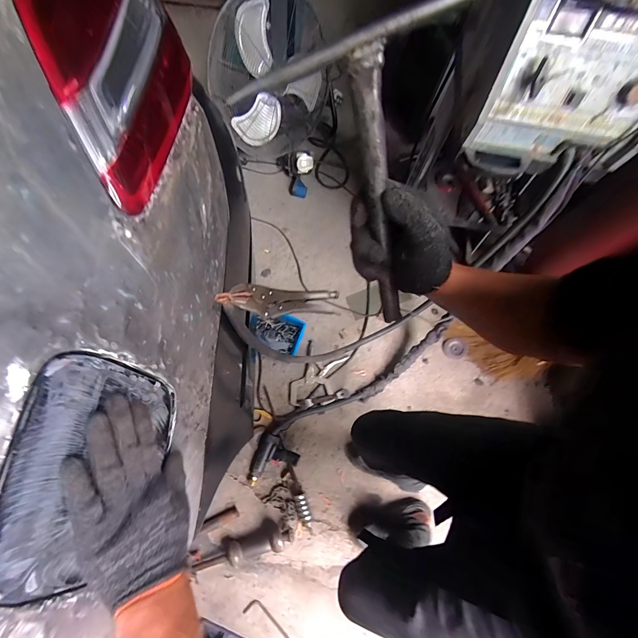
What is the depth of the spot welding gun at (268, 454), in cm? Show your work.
Edge pixels: (247, 479), (300, 456)
Actual span across the view ≈ 20.4 cm
Apparent span = √((300 - 247)² + (479 - 456)²) = 58 px
Focal length ≈ 310 px
Distance = focal length × actual span / apparent span = 310 × 20.4 / 58 = 109.0 cm
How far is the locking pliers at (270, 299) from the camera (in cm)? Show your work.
Edge pixels: (215, 298), (339, 308)
Actual span across the view ≈ 21.1 cm
Apparent span = √((339 - 215)² + (308 - 298)²) = 124 px
Distance = focal length × actual span / apparent span = 310 × 21.1 / 124 = 52.8 cm
